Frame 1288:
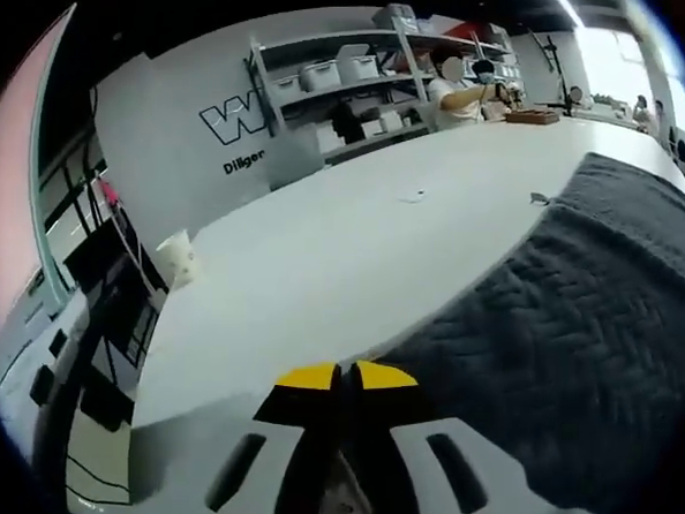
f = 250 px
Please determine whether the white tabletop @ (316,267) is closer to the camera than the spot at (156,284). Yes
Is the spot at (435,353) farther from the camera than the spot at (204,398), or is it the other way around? The spot at (204,398)
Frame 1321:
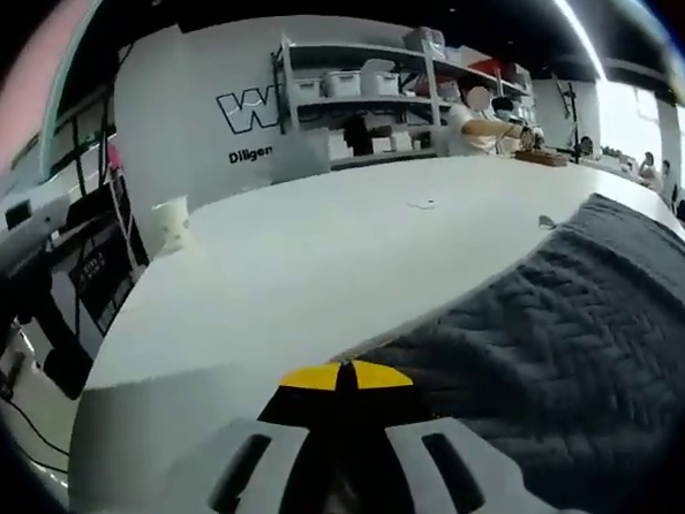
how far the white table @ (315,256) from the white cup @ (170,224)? Roughly 11.2 inches
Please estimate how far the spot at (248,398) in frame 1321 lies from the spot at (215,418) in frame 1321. Roughly 1.0 inches
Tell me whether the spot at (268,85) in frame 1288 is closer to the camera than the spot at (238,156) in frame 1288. Yes
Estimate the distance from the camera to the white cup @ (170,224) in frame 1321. Roughly 13.4 inches
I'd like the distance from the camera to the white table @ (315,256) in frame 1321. Roughly 10.2 inches
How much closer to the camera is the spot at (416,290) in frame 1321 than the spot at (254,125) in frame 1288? 75.3 inches
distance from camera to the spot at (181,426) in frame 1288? Roughly 5.2 inches
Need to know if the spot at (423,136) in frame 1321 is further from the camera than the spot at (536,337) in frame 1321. Yes
